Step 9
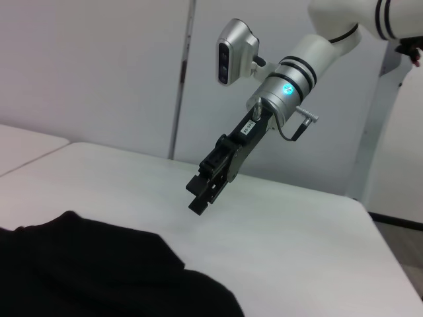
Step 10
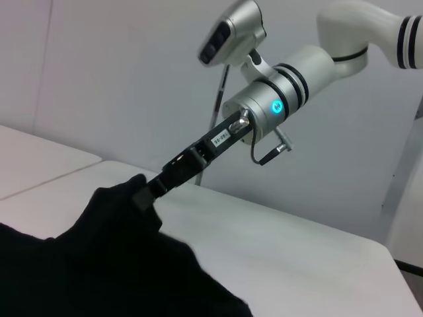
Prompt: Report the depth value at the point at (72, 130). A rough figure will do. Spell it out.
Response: eight hundred eighty-one millimetres

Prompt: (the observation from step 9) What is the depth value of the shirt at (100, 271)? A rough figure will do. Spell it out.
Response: four hundred one millimetres

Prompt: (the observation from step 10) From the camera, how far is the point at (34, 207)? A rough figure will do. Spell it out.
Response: five hundred fifty-six millimetres

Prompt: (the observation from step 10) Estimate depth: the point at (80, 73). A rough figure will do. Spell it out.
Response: eight hundred forty-seven millimetres

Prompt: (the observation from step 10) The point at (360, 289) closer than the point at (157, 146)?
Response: yes

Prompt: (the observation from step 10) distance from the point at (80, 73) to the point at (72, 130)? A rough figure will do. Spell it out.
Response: one hundred twenty-six millimetres

